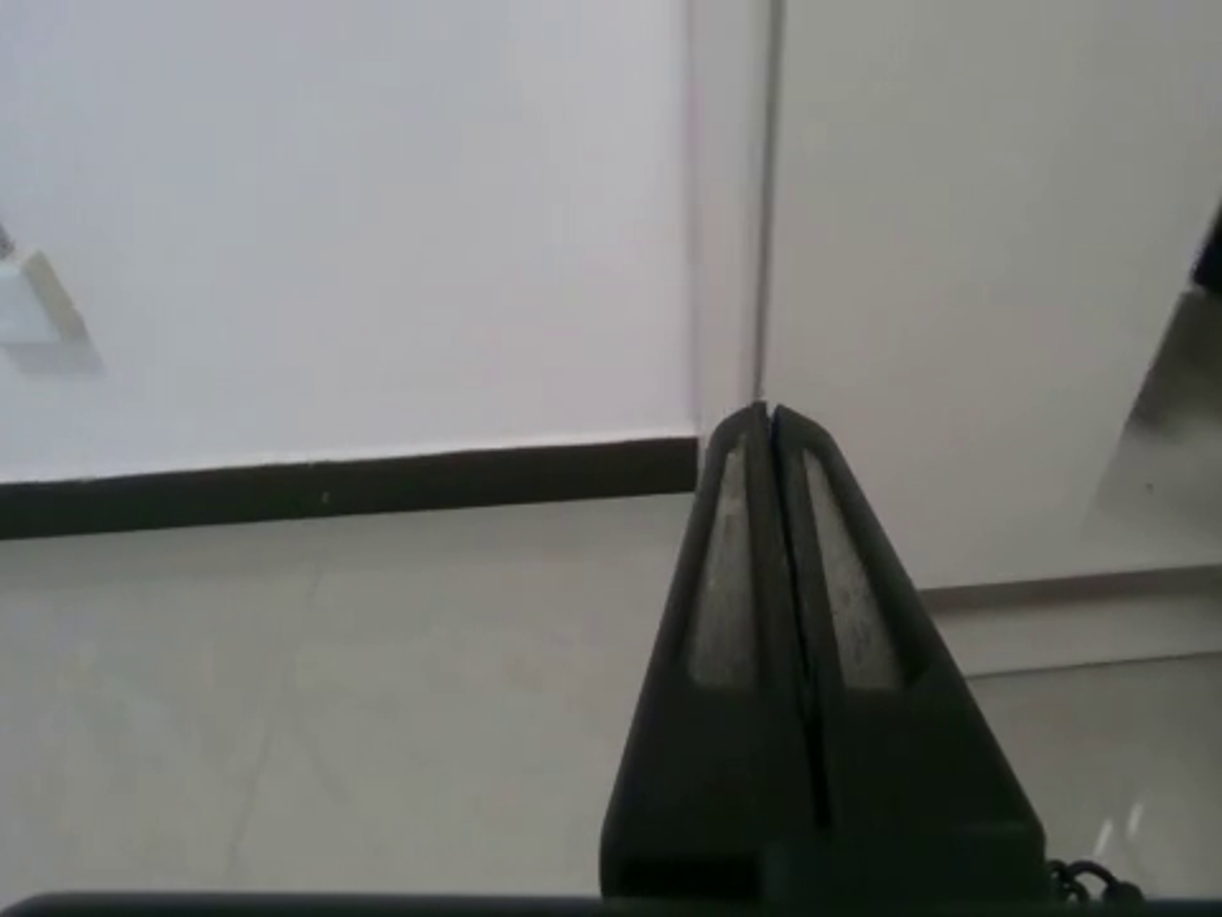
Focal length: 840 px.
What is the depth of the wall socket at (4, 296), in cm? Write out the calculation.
Real span ≈ 5.6 cm
Endpoints: (0, 261), (10, 345)
Apparent span = √((10 - 0)² + (345 - 261)²) = 85 px
Distance = focal length · real span / apparent span = 840 · 5.6 / 85 = 55.3 cm
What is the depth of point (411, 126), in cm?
51.8
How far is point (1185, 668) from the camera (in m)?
0.607
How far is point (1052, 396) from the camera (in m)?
0.439
